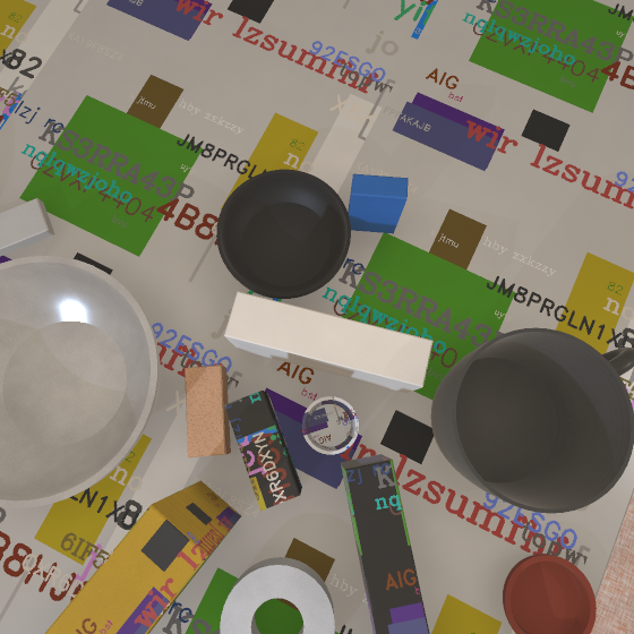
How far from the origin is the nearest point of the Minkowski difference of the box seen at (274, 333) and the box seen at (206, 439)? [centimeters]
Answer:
1.5
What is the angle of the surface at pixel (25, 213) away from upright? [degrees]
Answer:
90
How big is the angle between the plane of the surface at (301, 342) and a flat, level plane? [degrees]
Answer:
0
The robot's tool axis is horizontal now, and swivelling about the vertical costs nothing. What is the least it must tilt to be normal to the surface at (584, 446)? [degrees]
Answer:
4
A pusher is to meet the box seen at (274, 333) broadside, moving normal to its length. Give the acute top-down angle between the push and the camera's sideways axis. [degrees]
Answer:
75
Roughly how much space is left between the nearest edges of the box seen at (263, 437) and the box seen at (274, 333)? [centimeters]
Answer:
2.4
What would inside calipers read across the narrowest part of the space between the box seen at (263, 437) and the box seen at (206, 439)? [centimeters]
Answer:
0.4
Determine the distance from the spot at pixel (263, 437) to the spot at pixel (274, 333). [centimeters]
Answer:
6.4
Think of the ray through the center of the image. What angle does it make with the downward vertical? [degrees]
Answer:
12
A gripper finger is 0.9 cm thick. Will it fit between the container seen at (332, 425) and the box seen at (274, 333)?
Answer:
Yes.
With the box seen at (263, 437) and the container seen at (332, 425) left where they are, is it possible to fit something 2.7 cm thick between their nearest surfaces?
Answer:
No.
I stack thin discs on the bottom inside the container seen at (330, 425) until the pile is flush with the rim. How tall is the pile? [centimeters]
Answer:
1.9
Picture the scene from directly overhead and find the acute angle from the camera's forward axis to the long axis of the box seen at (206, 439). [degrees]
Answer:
4
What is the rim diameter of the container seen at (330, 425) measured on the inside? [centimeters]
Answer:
3.3
